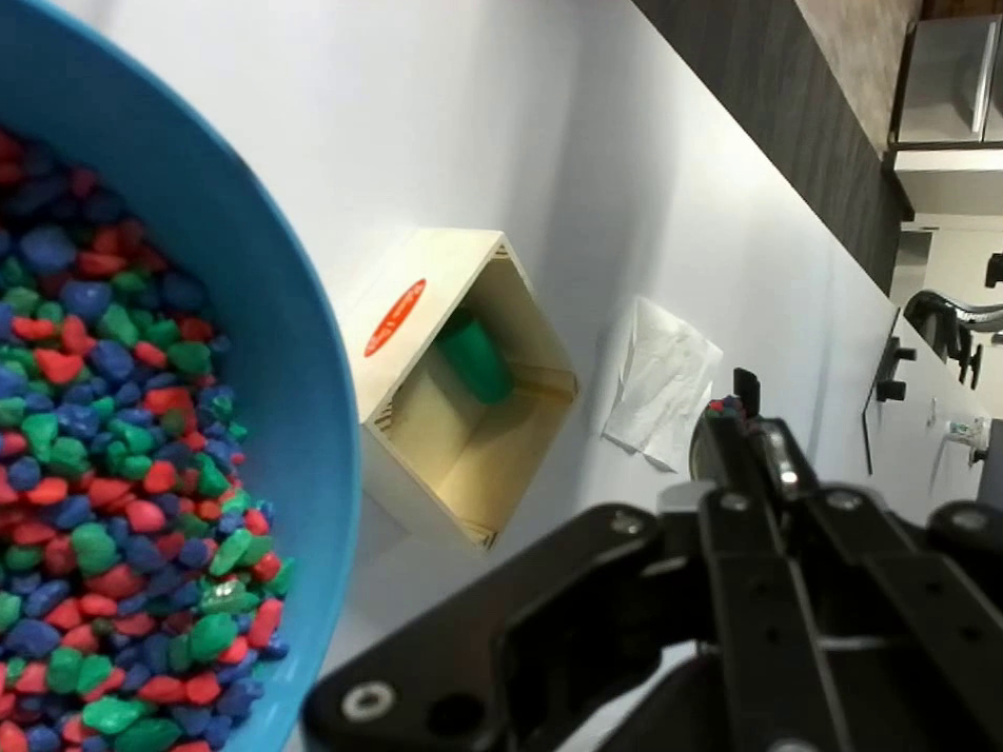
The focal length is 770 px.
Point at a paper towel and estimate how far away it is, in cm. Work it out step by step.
Position in the image: (673, 358)
Edges: (642, 452), (681, 320)
Apparent size = √((681 - 642)² + (452 - 320)²) = 138 px
True size ≈ 12.8 cm
Distance = focal length × true size / apparent size = 770 × 12.8 / 138 = 71.4 cm
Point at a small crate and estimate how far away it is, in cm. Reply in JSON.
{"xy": [453, 448], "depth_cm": 48.3}
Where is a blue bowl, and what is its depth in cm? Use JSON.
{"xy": [27, 71], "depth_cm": 12.2}
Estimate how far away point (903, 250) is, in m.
4.98
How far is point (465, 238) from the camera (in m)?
0.42
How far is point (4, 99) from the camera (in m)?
0.13
